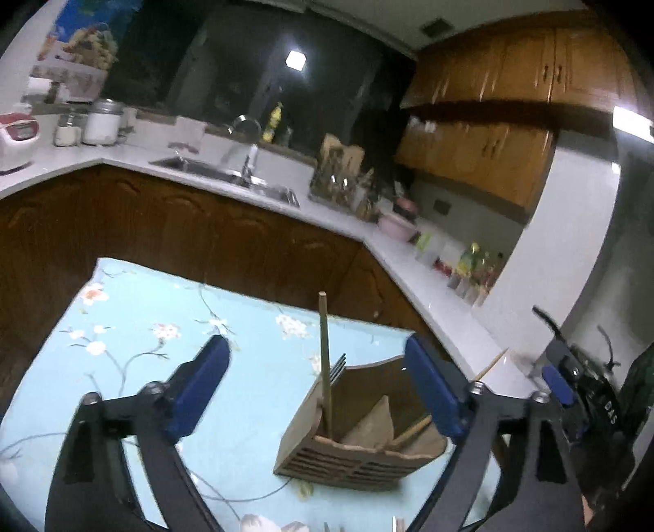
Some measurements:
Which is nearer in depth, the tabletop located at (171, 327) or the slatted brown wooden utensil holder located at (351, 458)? the slatted brown wooden utensil holder
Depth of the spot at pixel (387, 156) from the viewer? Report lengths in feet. approx. 5.7 feet
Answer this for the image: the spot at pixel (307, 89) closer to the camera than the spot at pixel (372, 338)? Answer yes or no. no
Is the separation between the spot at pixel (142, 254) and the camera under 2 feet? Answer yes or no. no
